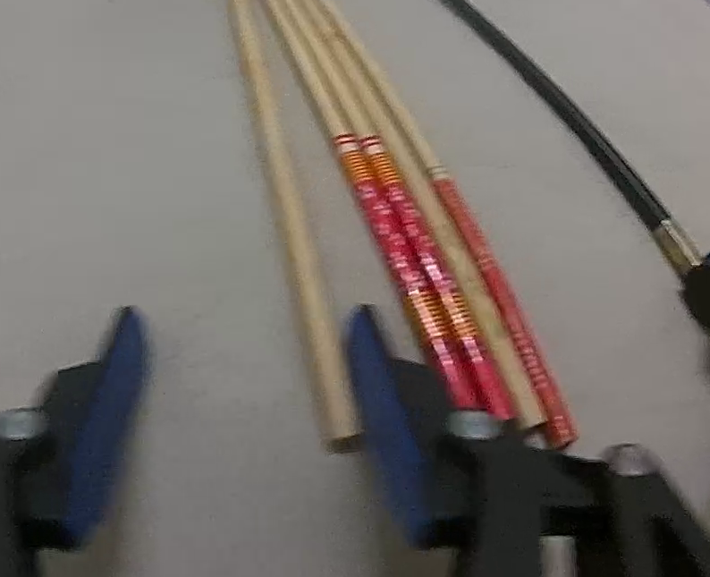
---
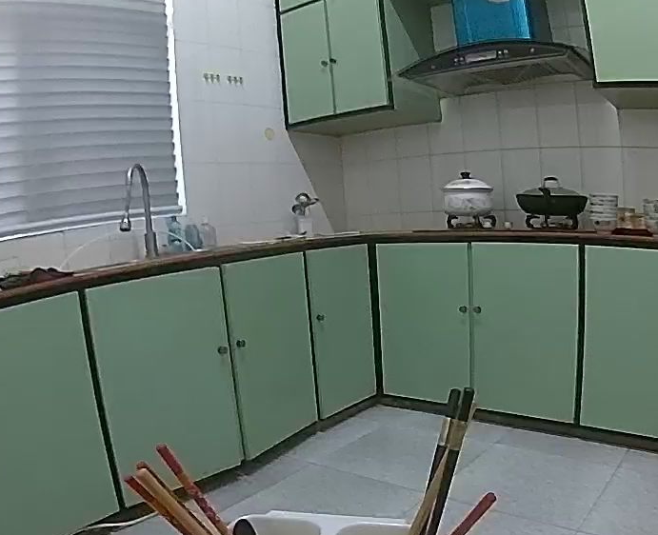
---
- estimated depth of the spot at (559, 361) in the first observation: 13.3cm
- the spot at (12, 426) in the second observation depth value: 135.0cm
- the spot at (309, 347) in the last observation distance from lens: 224.7cm
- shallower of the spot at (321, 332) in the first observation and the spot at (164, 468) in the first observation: The spot at (164, 468) in the first observation
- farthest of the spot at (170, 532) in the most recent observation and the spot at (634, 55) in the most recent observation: The spot at (634, 55) in the most recent observation
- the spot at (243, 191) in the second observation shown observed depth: 274.9cm
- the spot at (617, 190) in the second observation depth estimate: 238.4cm
